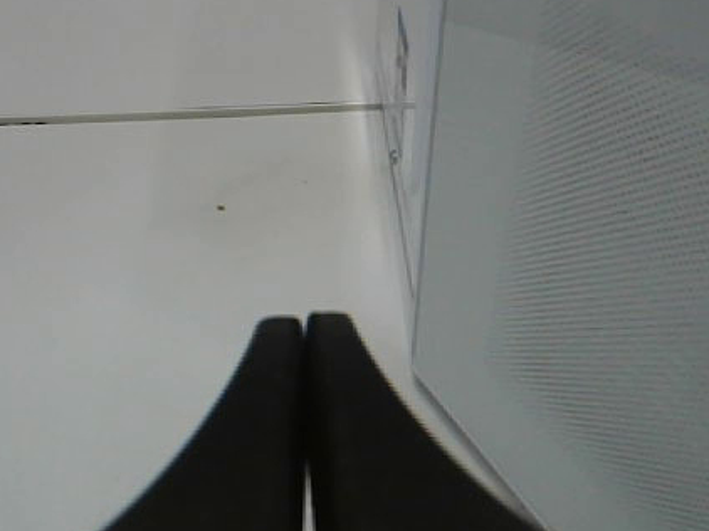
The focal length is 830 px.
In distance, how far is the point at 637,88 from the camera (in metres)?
0.211

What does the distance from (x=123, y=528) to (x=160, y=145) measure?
48.1cm

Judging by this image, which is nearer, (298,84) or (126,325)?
(126,325)

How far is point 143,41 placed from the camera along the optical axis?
635 millimetres

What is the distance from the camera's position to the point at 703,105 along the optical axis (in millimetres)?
197

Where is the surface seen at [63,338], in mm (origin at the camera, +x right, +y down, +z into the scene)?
(-143, 36, 405)

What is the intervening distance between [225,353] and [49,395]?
82 millimetres

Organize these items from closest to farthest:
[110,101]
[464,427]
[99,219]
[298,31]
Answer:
1. [464,427]
2. [99,219]
3. [110,101]
4. [298,31]

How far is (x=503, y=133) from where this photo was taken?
10.43 inches

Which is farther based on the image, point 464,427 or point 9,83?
point 9,83

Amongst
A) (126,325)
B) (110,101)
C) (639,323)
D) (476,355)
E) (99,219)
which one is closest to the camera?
(639,323)

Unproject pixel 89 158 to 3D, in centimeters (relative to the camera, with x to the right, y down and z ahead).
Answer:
(-16.9, -6.8, 51.9)

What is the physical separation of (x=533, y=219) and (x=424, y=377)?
0.127 m

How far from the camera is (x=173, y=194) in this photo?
49.1 cm

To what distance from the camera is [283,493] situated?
0.078 meters

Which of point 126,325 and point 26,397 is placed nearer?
point 26,397

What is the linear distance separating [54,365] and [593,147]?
274mm

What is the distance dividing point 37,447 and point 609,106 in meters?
0.272

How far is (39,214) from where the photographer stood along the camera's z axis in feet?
1.563

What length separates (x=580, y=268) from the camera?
10.08 inches

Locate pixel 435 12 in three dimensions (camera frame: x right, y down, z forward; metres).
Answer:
(0.027, -0.084, 0.271)

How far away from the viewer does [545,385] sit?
0.295m
